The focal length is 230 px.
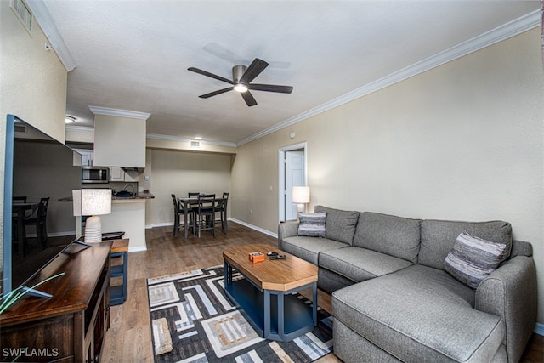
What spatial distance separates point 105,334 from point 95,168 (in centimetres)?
488

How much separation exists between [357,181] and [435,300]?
2.03m

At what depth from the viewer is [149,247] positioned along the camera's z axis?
4484mm

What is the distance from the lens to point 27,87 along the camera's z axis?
1.60 m

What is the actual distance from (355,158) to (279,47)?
6.29ft

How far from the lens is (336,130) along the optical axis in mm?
3693

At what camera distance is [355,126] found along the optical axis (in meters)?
3.37

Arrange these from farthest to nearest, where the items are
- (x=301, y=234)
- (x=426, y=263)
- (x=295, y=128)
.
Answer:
(x=295, y=128) → (x=301, y=234) → (x=426, y=263)

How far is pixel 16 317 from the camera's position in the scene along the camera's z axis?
0.90m

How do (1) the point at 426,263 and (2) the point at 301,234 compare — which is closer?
(1) the point at 426,263

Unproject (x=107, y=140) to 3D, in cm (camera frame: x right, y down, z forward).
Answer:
(-296, -73, 407)

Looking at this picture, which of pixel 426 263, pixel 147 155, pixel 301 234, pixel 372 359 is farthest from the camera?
pixel 147 155

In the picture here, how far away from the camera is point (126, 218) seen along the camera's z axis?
13.5 feet

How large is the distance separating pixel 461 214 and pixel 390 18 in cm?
196

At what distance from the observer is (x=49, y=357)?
99cm

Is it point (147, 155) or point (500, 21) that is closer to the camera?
point (500, 21)

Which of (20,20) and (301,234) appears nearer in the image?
(20,20)

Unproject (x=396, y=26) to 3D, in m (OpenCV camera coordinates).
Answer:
(1.08, -1.34, 1.96)

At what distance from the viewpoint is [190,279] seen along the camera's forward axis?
3.02 meters

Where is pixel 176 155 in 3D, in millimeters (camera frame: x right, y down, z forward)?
(-3004, -801, 7117)

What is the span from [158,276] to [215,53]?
2.89 metres

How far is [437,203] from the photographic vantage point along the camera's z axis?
8.09ft

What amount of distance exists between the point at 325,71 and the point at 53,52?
273 cm
